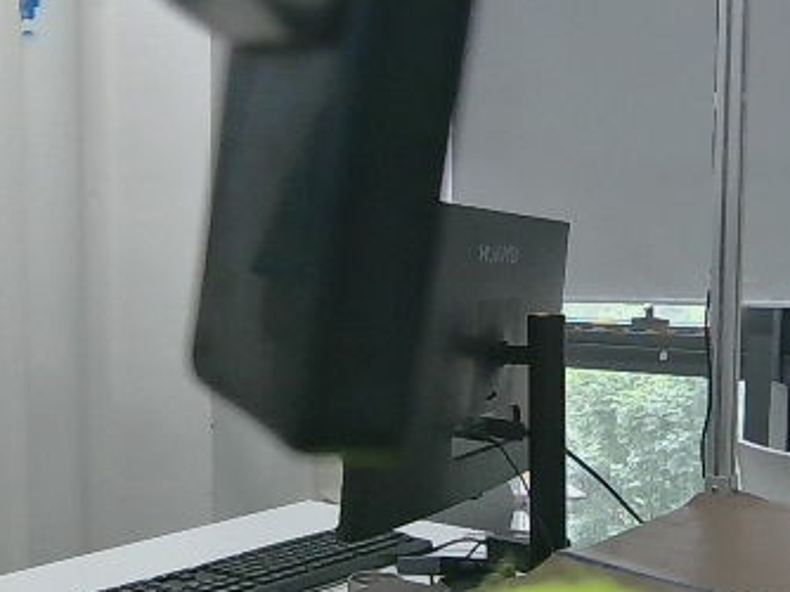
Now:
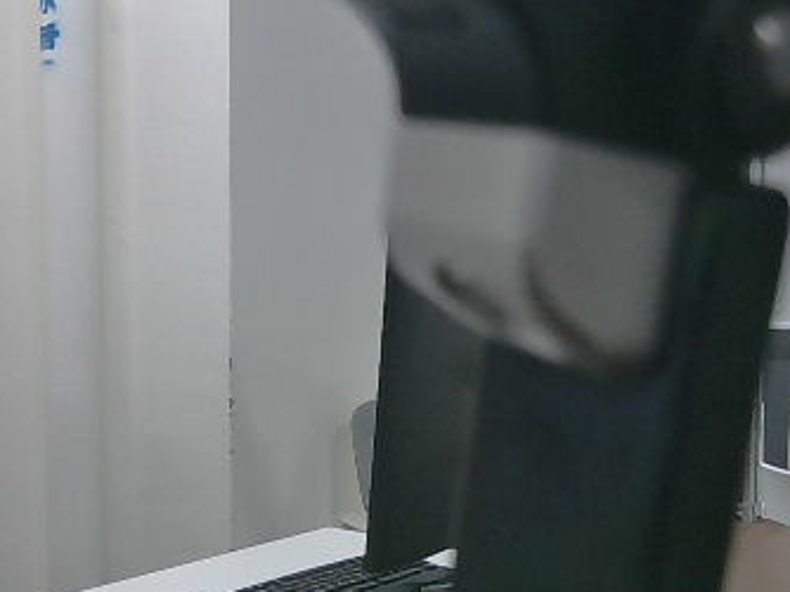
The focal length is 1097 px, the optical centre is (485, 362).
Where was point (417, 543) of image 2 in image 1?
[394, 513]
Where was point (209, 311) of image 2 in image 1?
[190, 285]
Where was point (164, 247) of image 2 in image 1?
[145, 220]
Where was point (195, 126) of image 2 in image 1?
[176, 98]
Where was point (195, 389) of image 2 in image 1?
[176, 363]
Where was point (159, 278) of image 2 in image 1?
[140, 251]
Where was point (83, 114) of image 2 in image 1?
[64, 85]
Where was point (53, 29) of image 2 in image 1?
out of view
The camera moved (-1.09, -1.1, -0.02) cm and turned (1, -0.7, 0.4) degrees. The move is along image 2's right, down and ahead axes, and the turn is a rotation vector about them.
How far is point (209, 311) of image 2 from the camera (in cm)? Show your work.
In image 1: (190, 285)
Lens distortion: small
Without the rotation = (190, 285) rotated by (-1, 0.7, -0.4) degrees = (204, 306)
Parallax in x = 204 - 209 = -5 px, too small to triangulate
Depth ≈ 239.0 cm
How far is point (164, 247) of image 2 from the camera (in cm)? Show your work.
In image 1: (145, 220)
Lens distortion: small
Without the rotation = (145, 220) rotated by (-1, 0.7, -0.4) degrees = (159, 242)
Parallax in x = 159 - 164 = -5 px, too small to triangulate
Depth ≈ 244.2 cm
